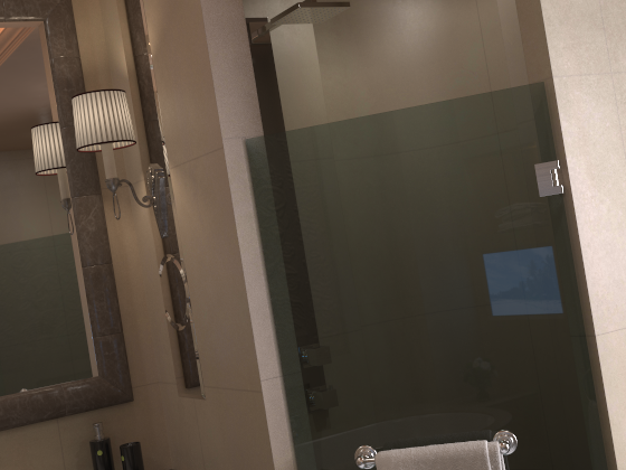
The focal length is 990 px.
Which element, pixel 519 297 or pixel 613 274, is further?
pixel 519 297

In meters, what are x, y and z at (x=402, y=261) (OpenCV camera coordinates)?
(0.52, 0.15, 5.73)

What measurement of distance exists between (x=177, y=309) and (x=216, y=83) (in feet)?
2.46

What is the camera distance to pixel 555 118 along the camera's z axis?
2.41 metres

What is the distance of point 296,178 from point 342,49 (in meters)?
1.90

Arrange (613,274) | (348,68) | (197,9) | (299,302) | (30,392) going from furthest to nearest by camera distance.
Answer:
(299,302)
(348,68)
(30,392)
(197,9)
(613,274)

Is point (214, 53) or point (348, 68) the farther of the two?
point (348, 68)

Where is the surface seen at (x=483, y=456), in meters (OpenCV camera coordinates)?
(0.41, 0.53, 2.38)

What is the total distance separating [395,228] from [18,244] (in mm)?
3092

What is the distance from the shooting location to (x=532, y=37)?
2437mm

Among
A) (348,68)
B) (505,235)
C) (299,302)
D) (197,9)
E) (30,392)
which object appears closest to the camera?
(197,9)

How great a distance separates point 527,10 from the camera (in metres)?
2.44

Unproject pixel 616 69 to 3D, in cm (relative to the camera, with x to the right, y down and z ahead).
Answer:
(77, -42, 251)

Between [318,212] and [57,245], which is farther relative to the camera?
[318,212]

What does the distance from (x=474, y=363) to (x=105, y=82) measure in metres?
3.12

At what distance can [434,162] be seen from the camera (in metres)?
5.92

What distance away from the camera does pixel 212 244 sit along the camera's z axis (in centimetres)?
271

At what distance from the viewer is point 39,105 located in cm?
308

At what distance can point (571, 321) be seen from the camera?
5.14 metres

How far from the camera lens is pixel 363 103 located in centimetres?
382

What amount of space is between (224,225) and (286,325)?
7.95 feet

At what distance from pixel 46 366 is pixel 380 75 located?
1.69 metres

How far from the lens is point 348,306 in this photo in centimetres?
549
